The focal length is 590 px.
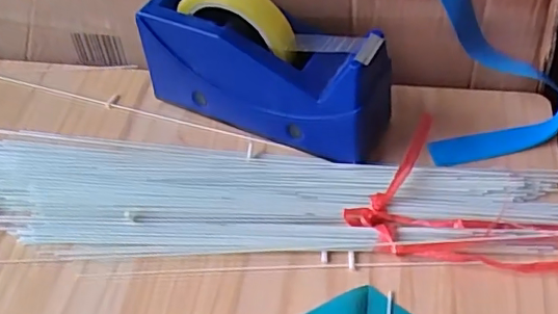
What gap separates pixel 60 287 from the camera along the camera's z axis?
42.3 centimetres

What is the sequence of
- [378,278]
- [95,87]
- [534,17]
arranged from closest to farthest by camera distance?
1. [378,278]
2. [534,17]
3. [95,87]

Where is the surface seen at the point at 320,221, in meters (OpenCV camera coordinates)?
(0.030, 0.048, 0.433)

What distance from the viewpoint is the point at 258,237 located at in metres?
0.430

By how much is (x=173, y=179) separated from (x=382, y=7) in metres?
0.226

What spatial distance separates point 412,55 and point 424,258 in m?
0.192

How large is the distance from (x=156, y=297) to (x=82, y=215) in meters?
0.094

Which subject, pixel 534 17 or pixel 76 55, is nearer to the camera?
pixel 534 17

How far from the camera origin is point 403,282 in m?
0.406

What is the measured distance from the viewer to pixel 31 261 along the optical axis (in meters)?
0.438

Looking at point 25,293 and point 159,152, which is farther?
point 159,152

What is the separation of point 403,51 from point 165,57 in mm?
206

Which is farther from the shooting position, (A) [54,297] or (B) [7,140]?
(B) [7,140]

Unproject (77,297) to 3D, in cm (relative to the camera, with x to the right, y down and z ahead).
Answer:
(-14.4, 10.0, 41.7)

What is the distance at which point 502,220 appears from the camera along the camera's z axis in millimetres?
420

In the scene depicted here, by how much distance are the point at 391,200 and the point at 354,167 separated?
40mm

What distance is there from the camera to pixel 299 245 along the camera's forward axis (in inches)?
16.71

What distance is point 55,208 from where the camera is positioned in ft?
1.513

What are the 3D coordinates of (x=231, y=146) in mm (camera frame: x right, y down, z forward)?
(-41, -9, 504)

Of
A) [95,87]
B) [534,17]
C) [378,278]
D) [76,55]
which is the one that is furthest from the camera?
[76,55]

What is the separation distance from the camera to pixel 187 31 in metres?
0.456

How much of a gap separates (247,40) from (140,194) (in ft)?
0.481

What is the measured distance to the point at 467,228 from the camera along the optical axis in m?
0.414
